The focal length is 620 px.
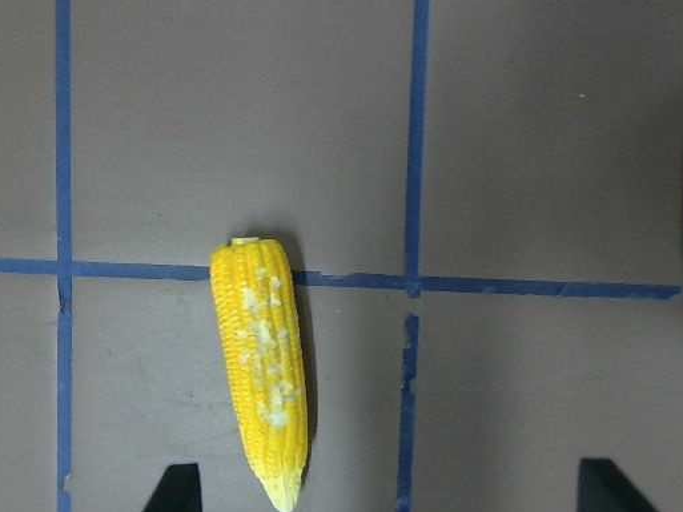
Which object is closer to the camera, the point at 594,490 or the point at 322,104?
the point at 594,490

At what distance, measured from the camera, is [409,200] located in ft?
1.38

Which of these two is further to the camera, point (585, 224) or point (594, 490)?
point (585, 224)

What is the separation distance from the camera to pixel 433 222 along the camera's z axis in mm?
420

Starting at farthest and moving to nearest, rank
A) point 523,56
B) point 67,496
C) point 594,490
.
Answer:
1. point 67,496
2. point 523,56
3. point 594,490

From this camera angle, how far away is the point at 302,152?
16.39 inches

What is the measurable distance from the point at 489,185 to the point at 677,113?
5.24 inches

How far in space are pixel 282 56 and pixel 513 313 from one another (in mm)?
233

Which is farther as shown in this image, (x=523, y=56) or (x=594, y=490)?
(x=523, y=56)

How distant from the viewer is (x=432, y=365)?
429 mm

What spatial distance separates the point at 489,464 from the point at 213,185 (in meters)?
0.27

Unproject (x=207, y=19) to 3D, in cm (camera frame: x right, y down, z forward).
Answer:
(-8.9, -15.7, 40.9)

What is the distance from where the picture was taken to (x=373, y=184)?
16.46 inches

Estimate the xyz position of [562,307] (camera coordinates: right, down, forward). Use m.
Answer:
(0.151, 0.036, 0.425)

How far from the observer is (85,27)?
16.10 inches

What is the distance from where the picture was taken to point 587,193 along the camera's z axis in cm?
41.8

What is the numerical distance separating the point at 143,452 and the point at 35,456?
3.02 inches

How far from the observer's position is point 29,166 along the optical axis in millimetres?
417

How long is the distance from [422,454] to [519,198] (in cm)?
19.0

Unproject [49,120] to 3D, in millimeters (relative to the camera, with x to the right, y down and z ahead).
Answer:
(-196, -92, 414)

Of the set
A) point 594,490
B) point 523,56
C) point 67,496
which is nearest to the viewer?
point 594,490

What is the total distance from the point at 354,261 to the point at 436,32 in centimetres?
16.2

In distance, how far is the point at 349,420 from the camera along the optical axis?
0.43m
